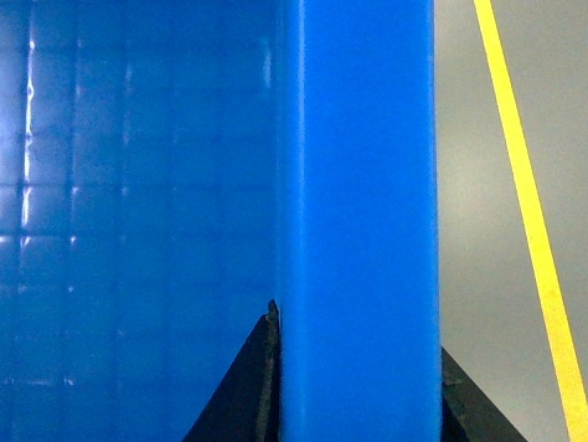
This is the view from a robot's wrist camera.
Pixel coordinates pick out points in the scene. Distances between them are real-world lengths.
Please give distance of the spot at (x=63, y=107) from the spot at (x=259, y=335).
Looks like 0.176 m.

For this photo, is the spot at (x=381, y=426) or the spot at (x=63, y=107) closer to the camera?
The spot at (x=381, y=426) sits closer.

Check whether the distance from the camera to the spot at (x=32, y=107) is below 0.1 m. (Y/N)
N.

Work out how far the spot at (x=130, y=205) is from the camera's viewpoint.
Roughly 0.215 m from the viewpoint.

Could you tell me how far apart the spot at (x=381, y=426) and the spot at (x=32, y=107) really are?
Roughly 0.215 m in a straight line.

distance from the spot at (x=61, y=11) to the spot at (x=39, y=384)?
It's about 0.164 m.

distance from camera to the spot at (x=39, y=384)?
Estimated at 0.207 m.

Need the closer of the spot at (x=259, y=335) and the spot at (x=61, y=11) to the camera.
Closer: the spot at (x=259, y=335)

